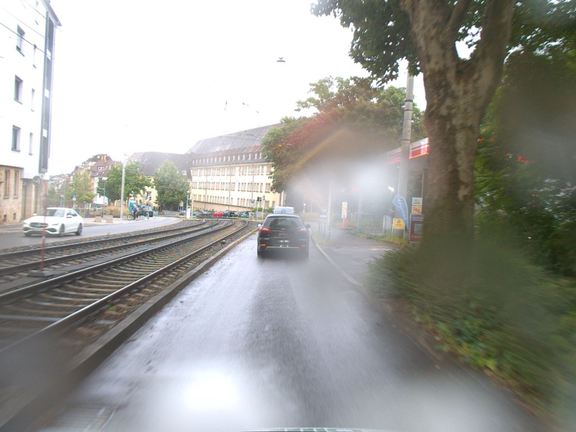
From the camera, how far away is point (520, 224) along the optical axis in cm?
1486

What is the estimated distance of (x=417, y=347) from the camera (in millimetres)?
6669

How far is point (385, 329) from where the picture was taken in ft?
24.6

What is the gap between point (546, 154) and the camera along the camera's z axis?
12.7m

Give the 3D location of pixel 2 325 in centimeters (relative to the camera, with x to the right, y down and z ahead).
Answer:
(-381, 139, 774)

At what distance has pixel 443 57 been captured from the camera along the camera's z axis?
9.06 meters

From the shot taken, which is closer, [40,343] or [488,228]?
[40,343]

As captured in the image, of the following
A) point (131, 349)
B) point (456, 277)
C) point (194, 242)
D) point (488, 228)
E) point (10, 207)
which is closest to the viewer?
point (131, 349)

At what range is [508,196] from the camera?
47.4 feet

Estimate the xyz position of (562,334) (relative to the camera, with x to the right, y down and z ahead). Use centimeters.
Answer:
(213, 88, 452)

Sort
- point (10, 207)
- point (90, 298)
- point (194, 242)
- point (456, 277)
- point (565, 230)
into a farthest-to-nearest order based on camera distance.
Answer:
1. point (10, 207)
2. point (194, 242)
3. point (565, 230)
4. point (90, 298)
5. point (456, 277)

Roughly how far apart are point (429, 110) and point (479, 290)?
12.4 feet

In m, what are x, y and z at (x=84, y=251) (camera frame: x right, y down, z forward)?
(-7.20, 1.20, 20.48)

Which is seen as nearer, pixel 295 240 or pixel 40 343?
pixel 40 343

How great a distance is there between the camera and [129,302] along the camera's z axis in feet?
31.5

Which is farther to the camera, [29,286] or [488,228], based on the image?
[488,228]

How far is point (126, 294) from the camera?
10.2m

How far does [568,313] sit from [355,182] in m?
38.7

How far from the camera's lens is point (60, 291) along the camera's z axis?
34.9 feet

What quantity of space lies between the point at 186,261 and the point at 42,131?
1333 inches

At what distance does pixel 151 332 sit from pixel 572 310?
187 inches

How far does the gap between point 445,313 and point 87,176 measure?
256 feet

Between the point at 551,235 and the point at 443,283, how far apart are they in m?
8.05
